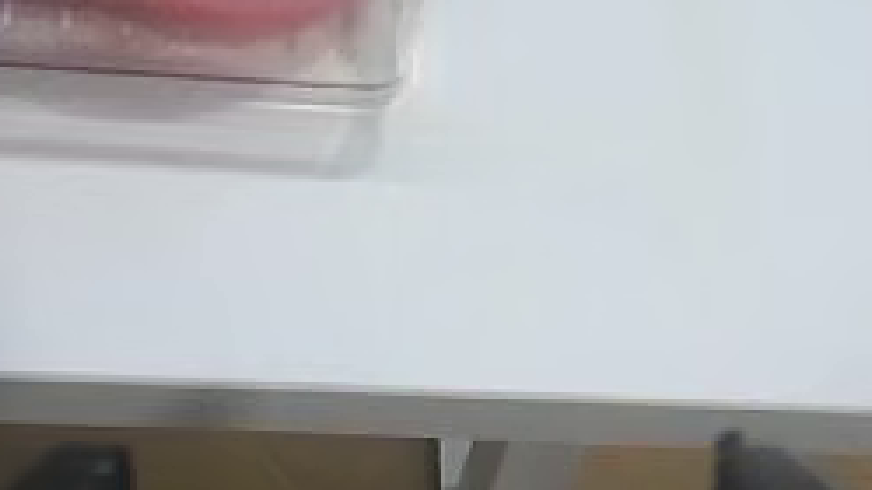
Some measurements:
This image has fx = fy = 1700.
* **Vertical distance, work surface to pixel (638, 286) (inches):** 0.0
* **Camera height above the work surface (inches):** 10.3
